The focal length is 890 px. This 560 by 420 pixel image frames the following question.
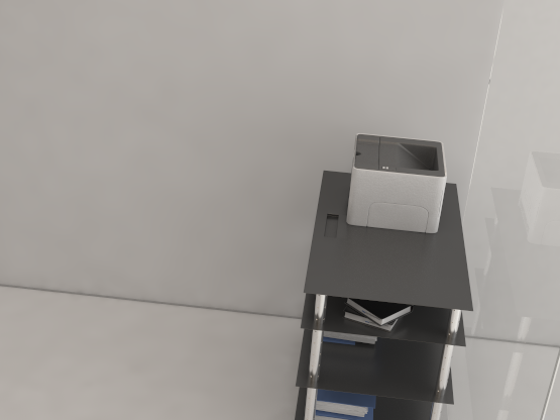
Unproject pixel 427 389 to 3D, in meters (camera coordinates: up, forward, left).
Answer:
(-0.65, 3.19, -0.53)

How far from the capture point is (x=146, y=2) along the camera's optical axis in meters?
3.73

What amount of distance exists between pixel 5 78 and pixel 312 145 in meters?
1.37

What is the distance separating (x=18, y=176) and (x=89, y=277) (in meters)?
0.59

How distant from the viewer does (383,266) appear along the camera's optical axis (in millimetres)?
3167

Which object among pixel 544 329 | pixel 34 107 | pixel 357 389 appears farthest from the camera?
pixel 34 107

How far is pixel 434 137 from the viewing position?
3860 millimetres

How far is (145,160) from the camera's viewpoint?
4.06 metres

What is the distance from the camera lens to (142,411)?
368cm

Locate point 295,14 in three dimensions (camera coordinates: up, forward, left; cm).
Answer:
(79, 369, -6)

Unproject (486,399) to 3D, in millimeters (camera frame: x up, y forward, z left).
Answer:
(-623, 2906, -682)

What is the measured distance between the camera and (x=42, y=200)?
166 inches

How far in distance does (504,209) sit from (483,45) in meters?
0.92

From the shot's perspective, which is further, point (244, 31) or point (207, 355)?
point (207, 355)

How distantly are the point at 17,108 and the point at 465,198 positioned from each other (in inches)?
79.6

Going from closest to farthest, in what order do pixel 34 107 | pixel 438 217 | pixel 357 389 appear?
pixel 357 389
pixel 438 217
pixel 34 107

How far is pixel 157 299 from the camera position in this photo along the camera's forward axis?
440cm

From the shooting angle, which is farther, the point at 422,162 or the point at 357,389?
the point at 422,162

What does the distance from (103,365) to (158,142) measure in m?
1.02

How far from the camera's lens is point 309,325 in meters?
3.07

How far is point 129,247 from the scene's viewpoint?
428 cm

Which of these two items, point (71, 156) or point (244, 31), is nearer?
point (244, 31)

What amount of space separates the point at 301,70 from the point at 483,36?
75 centimetres
